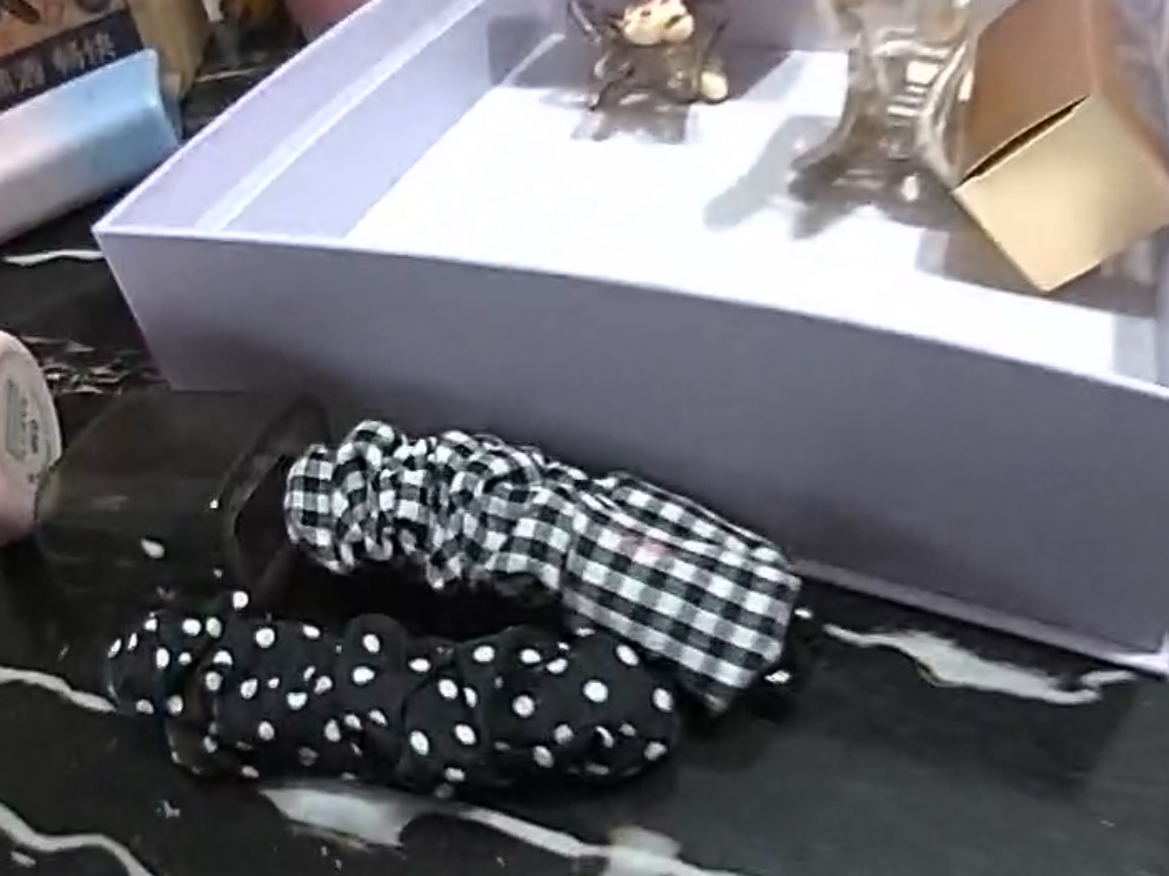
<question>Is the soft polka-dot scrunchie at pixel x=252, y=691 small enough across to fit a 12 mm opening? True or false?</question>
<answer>false</answer>
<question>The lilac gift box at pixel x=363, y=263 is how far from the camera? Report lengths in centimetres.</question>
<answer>Approximately 17.4 cm.</answer>
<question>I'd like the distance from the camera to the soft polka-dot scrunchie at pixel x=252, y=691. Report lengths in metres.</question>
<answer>It's roughly 0.165 m from the lens.</answer>
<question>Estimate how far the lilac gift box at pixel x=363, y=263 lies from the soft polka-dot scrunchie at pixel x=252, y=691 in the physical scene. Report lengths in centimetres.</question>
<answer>Best guess: 7.7 cm.</answer>
